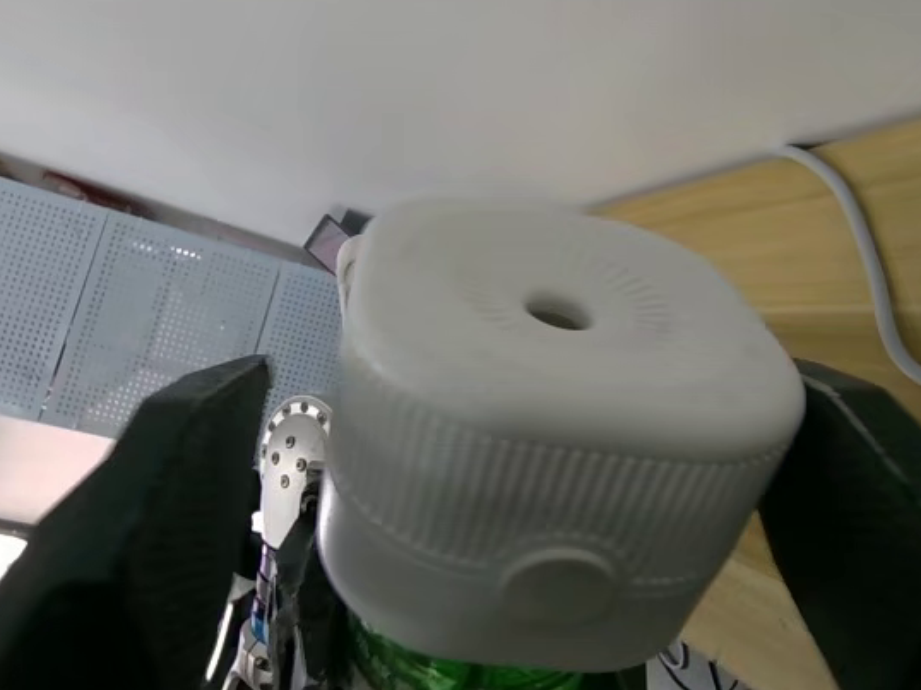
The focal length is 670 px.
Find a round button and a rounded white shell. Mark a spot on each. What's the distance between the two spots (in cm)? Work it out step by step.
Round button: at (548, 588), depth ≈ 7.3 cm
Rounded white shell: at (558, 404), depth ≈ 6.6 cm
Gap across the image ≈ 2.1 cm
Depth gap = 7.3 − 6.6 = 0.7 cm
Distance = √(gap across the image² + depth gap²) = √(2.1² + 0.7²) = 2.2 cm
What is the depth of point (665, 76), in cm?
36.2
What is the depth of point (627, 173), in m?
0.52
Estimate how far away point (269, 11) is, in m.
0.41
